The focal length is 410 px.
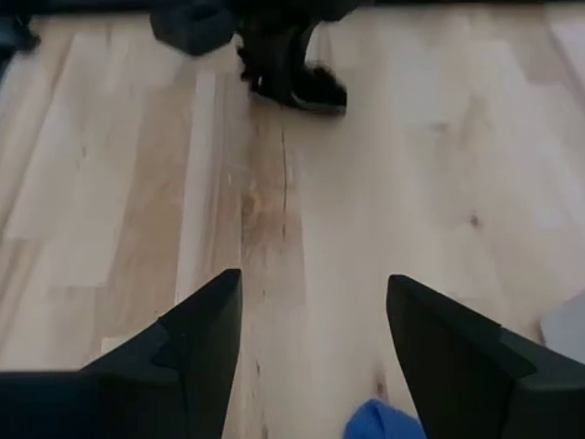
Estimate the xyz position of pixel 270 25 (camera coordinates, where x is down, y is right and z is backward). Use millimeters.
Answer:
(-141, -16, -294)

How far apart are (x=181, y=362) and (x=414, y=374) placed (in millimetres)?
55

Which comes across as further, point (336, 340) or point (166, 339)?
point (336, 340)

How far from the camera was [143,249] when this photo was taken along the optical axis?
0.934 ft

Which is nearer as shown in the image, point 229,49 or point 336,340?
point 336,340

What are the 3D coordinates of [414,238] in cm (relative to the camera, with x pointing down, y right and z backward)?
(1.4, 8.7, -29.4)

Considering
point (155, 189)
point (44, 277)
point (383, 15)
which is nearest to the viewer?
point (44, 277)

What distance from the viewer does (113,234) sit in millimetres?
290

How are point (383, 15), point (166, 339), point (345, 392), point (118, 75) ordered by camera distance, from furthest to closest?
point (383, 15) > point (118, 75) > point (345, 392) > point (166, 339)

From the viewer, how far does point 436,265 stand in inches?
11.16

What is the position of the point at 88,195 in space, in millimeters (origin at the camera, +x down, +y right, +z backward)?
(-18, -158, -307)

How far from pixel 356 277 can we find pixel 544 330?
0.389ft

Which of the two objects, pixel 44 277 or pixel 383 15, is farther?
pixel 383 15

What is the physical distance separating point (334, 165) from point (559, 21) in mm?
310

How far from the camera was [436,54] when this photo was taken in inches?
15.73

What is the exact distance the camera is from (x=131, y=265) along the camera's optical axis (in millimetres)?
278

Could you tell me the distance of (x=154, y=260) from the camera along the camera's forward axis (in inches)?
11.03

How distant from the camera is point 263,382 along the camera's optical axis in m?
0.241

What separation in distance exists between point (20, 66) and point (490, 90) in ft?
1.463

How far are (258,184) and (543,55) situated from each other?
12.33 inches

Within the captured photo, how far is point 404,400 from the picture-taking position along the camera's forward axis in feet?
0.780

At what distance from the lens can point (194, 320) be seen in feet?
0.243

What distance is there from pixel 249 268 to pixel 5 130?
251 mm
